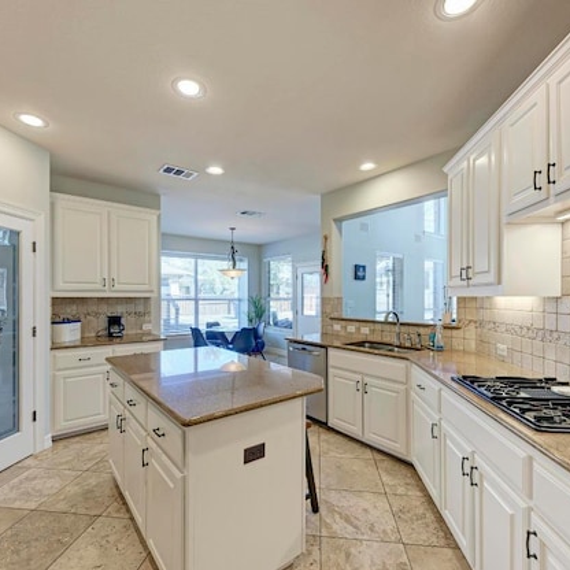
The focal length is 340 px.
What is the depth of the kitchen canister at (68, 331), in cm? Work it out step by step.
Endpoints: (51, 331), (81, 331)
True size ≈ 29.9 cm
Size in pixels = 81 - 51 = 30 px
Distance from the camera = focal length * true size / size in pixels = 340 * 29.9 / 30 = 338.9 cm
